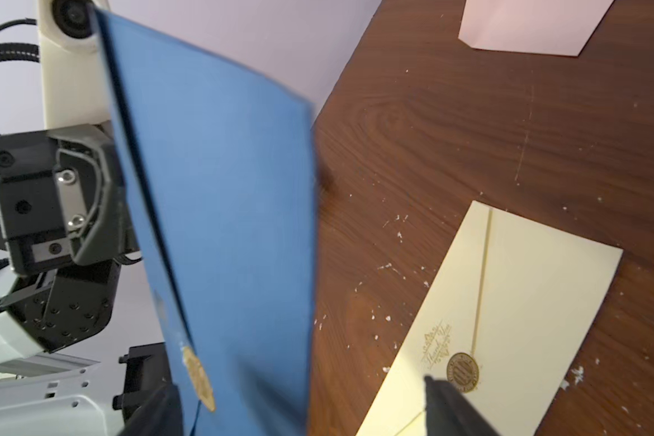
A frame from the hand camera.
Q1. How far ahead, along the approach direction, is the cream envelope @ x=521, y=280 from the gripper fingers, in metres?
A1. Roughly 0.163 meters

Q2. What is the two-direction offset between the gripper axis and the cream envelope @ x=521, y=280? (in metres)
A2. Right 0.174 meters, then down 0.097 meters

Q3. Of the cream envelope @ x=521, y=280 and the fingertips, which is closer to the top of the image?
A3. The cream envelope @ x=521, y=280

